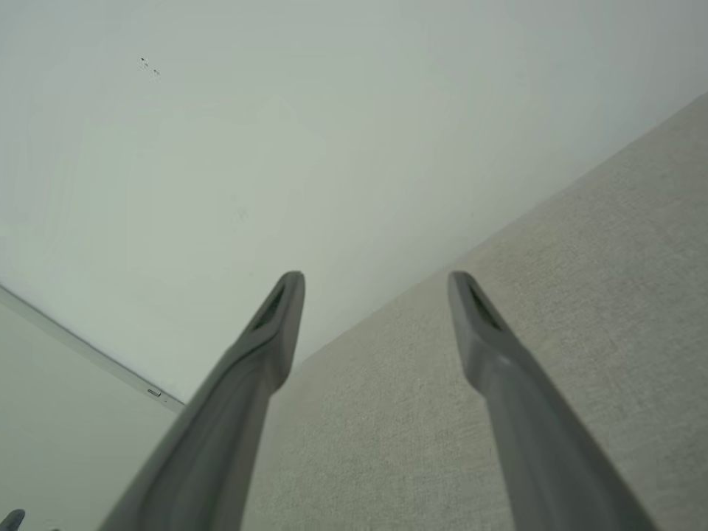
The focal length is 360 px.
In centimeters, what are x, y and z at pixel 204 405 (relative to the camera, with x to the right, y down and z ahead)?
(-2.8, 2.6, 6.9)

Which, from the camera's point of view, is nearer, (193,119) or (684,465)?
(684,465)

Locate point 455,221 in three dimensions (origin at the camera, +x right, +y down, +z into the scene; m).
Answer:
(0.179, -0.078, 0.627)

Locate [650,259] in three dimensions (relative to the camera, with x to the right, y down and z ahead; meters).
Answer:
(0.207, -0.004, 0.238)

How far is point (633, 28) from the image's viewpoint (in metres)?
0.441

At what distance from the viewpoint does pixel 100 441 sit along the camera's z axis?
884 millimetres

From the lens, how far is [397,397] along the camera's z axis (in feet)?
1.113

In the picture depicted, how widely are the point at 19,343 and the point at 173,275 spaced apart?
0.453 meters

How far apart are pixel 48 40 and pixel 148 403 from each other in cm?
86.5

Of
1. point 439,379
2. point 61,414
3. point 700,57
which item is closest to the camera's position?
point 439,379

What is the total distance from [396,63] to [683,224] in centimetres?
42.6

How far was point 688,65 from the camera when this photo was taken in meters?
0.448

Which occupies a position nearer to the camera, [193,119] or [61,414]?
[193,119]

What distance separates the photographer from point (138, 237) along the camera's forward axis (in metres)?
0.771

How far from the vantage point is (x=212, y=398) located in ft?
0.231

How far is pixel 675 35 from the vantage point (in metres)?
0.434

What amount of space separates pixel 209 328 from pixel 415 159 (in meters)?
0.623

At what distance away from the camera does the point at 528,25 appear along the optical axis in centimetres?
46.5

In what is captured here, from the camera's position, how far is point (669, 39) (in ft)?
1.438

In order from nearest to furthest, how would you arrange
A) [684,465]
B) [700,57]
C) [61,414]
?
[684,465] → [700,57] → [61,414]

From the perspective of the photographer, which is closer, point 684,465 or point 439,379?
point 684,465

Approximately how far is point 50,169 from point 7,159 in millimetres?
101

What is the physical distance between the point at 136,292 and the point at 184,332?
143mm
